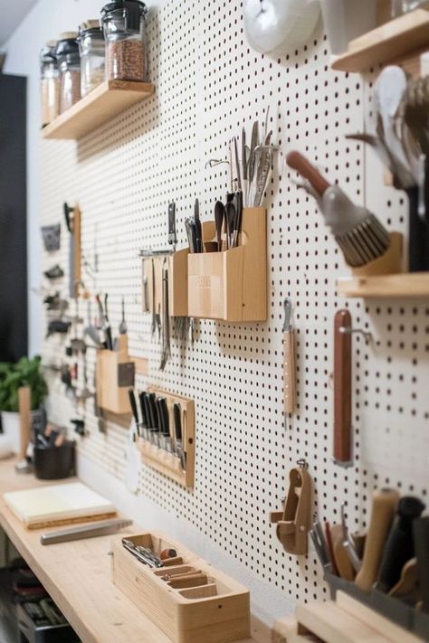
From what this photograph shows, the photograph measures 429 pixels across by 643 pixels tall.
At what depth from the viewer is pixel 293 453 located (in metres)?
1.50

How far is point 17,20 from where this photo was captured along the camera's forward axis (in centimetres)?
376

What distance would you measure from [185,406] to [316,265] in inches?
25.6

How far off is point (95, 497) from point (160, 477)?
451 mm

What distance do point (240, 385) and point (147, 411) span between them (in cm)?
51

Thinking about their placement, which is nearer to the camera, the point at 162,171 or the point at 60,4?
the point at 162,171

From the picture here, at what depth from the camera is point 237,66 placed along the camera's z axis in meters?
1.69

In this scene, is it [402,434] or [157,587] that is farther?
[157,587]

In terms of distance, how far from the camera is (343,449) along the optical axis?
1293 millimetres

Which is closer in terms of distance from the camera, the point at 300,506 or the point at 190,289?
the point at 300,506

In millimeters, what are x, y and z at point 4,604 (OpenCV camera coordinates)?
(-775, 1048, 2834)

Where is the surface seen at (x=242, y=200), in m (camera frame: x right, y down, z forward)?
(0.06, -0.25, 1.59)

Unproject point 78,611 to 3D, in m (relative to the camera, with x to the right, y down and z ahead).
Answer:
(-0.30, 0.63, 1.66)

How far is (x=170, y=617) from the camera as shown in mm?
1500

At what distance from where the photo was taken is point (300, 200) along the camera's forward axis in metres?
1.47

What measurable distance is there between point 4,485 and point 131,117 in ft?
4.55

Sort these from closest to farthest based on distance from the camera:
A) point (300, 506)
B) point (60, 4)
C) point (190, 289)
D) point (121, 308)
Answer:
point (300, 506)
point (190, 289)
point (121, 308)
point (60, 4)

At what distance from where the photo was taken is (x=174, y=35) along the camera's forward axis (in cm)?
202

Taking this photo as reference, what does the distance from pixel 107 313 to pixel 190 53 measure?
98 centimetres

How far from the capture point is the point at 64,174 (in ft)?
10.2

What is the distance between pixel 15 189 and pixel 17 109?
0.39 meters

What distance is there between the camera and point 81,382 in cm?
292

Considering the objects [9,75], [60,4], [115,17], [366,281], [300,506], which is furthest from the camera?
[9,75]
